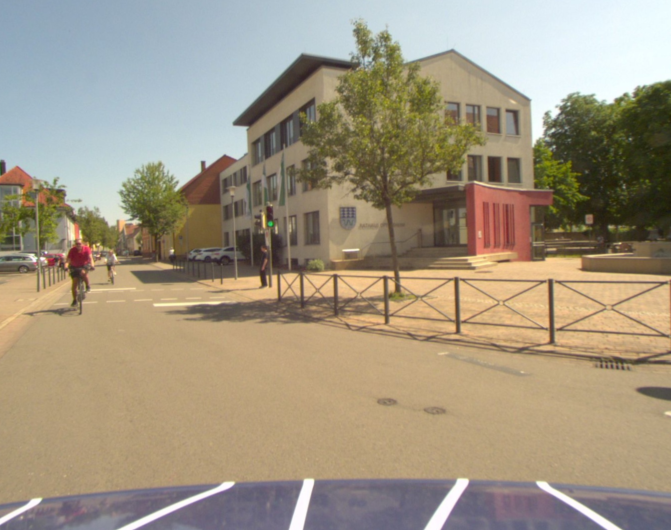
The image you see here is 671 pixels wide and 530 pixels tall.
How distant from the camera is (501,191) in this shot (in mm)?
26863

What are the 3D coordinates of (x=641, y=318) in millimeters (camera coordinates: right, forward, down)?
(6325, 9930, 1108)

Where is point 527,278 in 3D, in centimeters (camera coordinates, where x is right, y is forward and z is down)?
(722, 1782, 52)

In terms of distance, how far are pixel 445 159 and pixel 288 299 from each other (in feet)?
21.1

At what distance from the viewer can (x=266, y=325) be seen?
1030cm

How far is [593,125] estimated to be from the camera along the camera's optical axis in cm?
4096

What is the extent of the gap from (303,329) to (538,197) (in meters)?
24.1

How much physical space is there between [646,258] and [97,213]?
6289 centimetres

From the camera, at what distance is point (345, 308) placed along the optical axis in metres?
12.1

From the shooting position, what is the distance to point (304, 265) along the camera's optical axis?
28.5 meters

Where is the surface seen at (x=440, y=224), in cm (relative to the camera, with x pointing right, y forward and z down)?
(638, 2857, -256)

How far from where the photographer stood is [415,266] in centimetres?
2349

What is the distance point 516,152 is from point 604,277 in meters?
16.8

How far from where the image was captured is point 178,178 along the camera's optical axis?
53.9 meters

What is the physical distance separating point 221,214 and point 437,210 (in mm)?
35561

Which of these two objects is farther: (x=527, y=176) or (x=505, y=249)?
(x=527, y=176)

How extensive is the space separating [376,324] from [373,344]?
1622mm

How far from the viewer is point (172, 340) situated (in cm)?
839

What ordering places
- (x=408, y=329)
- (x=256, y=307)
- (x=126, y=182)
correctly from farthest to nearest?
(x=126, y=182)
(x=256, y=307)
(x=408, y=329)

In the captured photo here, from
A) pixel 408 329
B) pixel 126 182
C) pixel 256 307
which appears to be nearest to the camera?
pixel 408 329

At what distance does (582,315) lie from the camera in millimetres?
10491

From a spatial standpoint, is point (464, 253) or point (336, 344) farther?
point (464, 253)

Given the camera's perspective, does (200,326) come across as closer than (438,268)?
Yes
